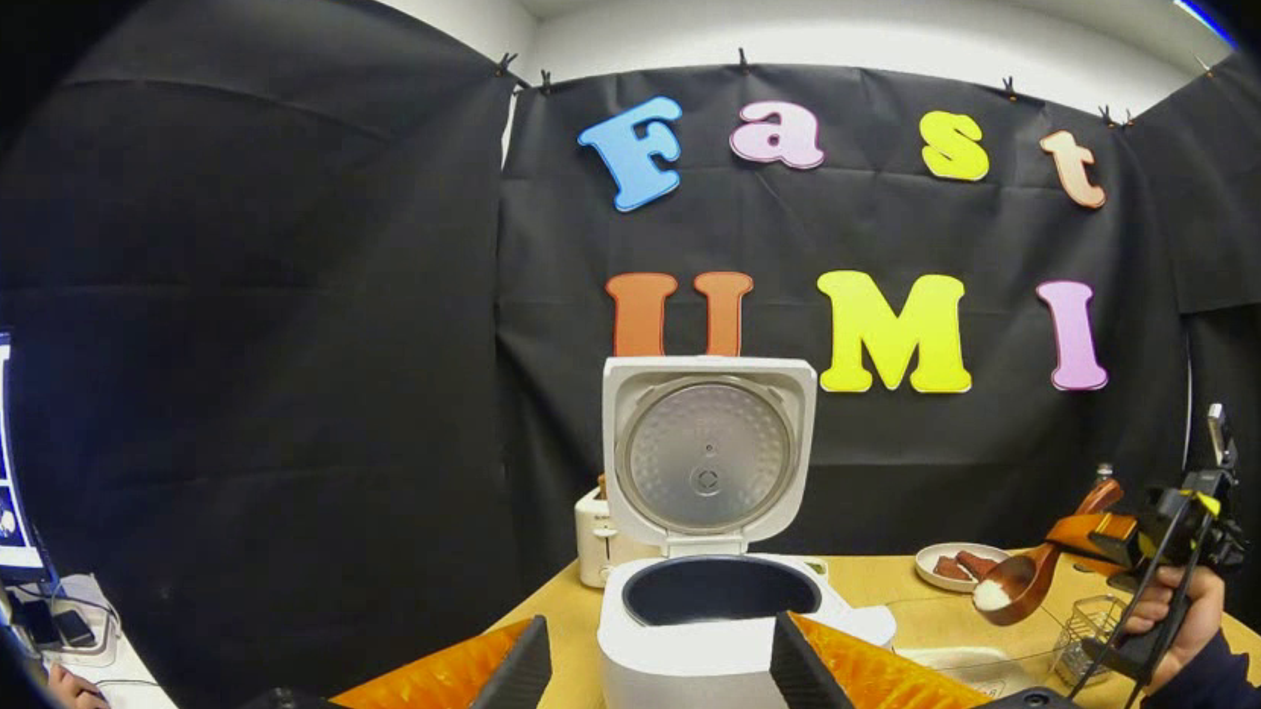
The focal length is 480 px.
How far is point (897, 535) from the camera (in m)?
0.945
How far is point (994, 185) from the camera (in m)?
0.869
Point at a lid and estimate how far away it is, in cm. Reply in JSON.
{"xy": [705, 415], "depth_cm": 49.0}
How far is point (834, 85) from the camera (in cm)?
90.7
